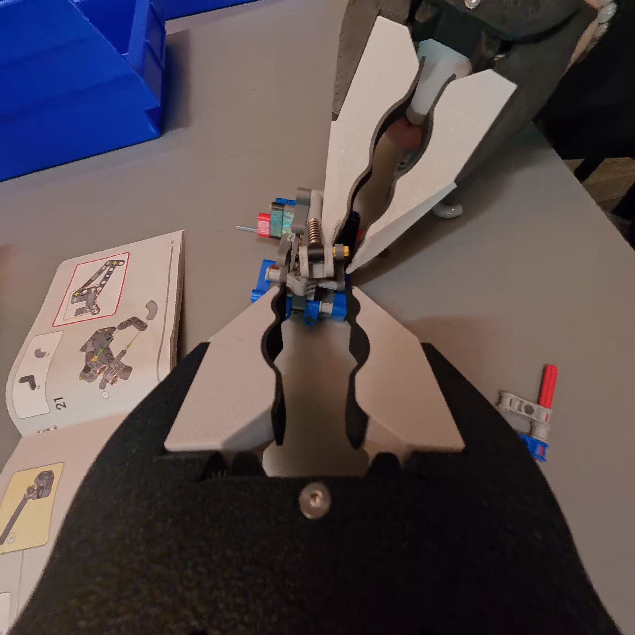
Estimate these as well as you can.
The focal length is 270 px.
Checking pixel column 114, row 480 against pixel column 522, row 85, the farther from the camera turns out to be pixel column 522, row 85.
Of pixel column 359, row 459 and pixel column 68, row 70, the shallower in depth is pixel column 359, row 459.
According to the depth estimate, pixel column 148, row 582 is 1.6 in from the camera.
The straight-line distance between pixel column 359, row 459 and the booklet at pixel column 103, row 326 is 7.2 in.
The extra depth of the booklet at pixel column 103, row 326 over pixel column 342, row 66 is 2.4 in.
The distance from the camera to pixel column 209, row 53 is 12.4 in.
